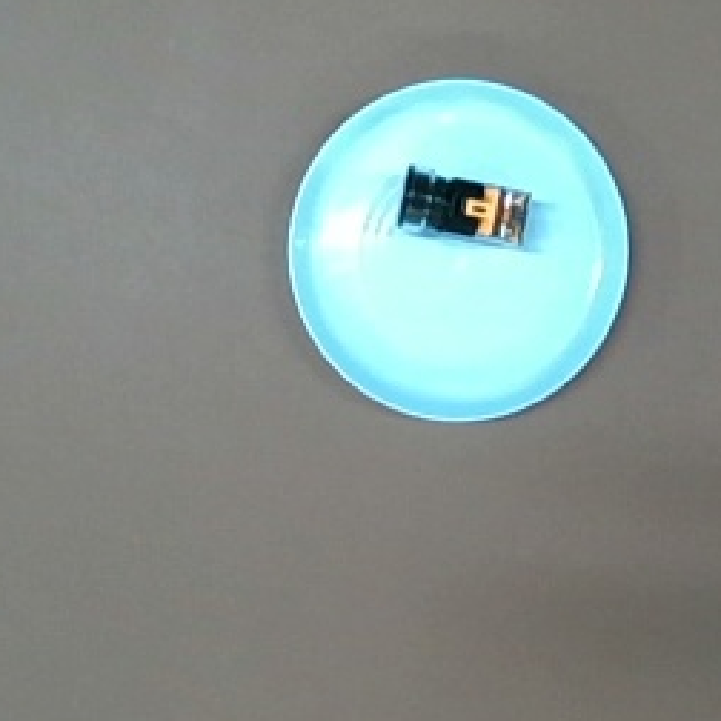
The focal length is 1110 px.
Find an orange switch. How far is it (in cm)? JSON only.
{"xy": [467, 210], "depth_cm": 58.4}
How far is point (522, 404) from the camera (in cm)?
61.2
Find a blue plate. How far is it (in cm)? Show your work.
Position in the image: (410, 339)
Edge pixels: (287, 251), (630, 251)
Size in the image = 630 - 287 = 343 px
True size ≈ 18.8 cm
Distance from the camera = focal length × true size / size in the image = 1110 × 18.8 / 343 = 60.8 cm
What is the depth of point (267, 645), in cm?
63.9
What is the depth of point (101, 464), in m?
0.631
